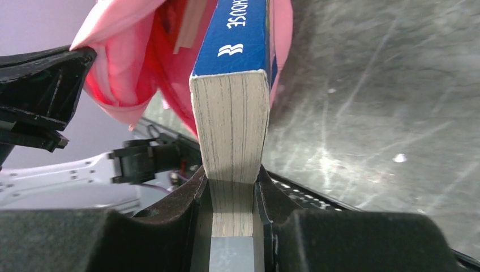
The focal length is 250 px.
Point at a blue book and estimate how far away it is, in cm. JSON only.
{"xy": [234, 73], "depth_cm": 7.5}
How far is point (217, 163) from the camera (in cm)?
10.2
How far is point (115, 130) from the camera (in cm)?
75.8
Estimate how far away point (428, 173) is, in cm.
23.8
